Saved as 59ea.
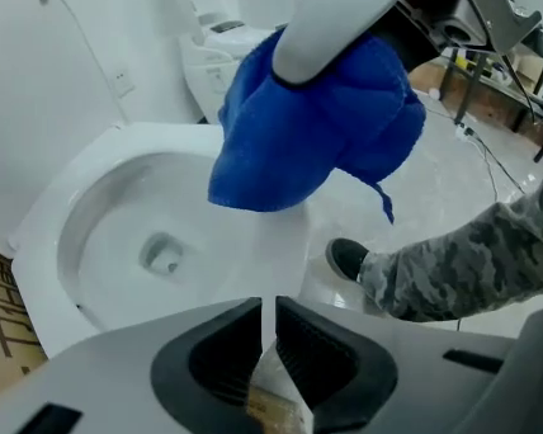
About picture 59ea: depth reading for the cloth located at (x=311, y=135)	4.5 inches.
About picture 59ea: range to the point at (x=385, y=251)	22.6 inches.
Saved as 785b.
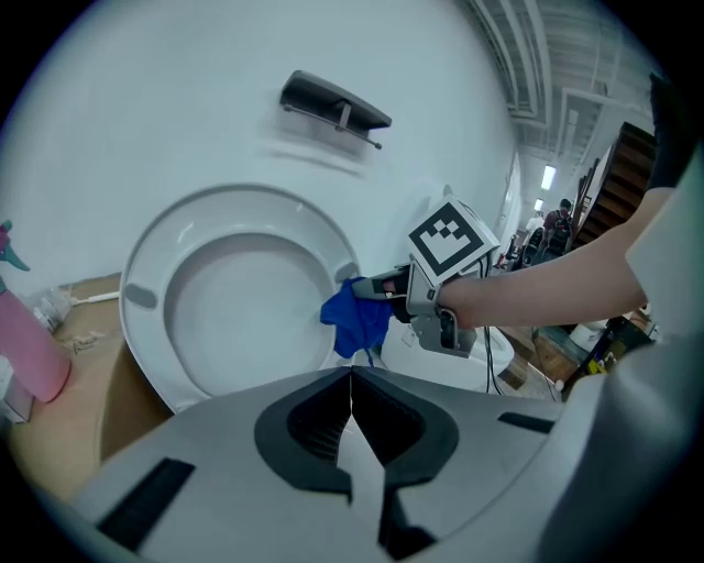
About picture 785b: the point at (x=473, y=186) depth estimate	40.3 inches.
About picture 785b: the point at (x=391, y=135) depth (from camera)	18.8 inches.
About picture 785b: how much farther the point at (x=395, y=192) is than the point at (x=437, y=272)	18.6 inches.
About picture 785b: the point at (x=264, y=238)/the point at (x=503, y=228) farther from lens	The point at (x=503, y=228).
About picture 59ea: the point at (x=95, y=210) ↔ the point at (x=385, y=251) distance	30.1 inches.
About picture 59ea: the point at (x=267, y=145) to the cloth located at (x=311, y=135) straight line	1.2 inches.
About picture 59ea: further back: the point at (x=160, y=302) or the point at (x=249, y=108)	The point at (x=160, y=302).
